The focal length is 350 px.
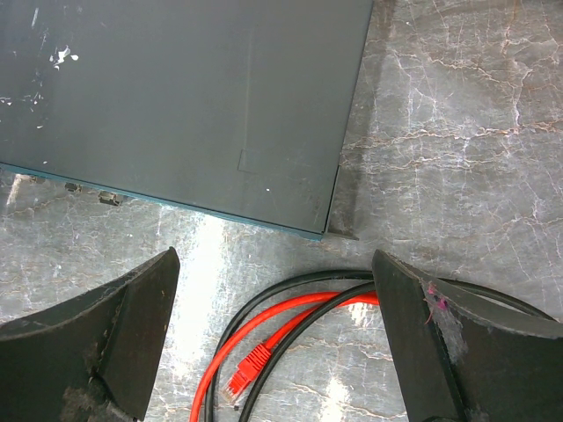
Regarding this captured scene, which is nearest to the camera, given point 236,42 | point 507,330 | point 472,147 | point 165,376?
point 507,330

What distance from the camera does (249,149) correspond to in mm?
207

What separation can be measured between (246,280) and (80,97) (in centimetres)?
16.6

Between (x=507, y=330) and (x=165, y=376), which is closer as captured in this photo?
(x=507, y=330)

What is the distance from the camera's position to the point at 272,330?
0.801ft

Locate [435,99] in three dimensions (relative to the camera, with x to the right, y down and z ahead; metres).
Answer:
(0.108, -0.078, 0.237)

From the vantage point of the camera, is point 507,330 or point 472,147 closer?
point 507,330

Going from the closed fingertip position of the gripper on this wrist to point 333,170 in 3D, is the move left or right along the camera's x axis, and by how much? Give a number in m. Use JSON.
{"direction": "right", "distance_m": 0.033}

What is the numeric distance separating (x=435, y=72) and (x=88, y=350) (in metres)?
0.26

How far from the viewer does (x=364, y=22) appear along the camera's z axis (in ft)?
0.67

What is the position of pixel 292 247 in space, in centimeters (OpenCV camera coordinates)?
(0.9, 2.5, 24.5)

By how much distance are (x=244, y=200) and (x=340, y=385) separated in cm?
14.5

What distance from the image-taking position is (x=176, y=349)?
0.25 m

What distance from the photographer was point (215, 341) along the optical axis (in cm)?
24.9

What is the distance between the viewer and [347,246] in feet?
0.79

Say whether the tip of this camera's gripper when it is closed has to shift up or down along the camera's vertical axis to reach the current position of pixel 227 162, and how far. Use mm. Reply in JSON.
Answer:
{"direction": "up", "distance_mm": 51}

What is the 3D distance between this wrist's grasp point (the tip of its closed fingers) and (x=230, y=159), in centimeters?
8.4

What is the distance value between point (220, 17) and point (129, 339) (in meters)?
0.20

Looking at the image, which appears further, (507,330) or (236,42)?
(236,42)

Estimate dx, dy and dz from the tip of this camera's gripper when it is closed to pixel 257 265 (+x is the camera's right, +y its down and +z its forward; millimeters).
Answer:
(-14, 18, 99)

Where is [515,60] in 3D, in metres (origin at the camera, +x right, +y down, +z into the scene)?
(0.161, -0.103, 0.232)

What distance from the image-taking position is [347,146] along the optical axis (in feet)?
0.80

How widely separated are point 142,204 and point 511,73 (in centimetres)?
27.9

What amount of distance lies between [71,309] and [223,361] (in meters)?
0.18

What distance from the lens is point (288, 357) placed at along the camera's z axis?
24.2 cm

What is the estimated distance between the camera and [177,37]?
0.22 meters

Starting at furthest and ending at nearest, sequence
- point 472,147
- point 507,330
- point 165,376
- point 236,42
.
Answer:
point 165,376
point 472,147
point 236,42
point 507,330
